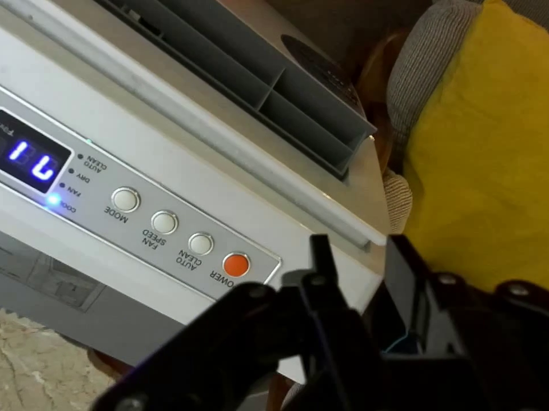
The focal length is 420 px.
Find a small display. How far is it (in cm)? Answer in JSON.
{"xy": [16, 147], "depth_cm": 22.4}
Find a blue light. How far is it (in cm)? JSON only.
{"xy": [54, 198], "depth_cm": 23.6}
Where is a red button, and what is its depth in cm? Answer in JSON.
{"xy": [237, 260], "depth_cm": 26.6}
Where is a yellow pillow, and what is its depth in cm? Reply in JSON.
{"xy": [526, 170], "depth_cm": 51.6}
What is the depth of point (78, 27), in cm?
21.9
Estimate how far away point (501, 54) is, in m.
0.471
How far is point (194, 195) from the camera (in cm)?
24.9
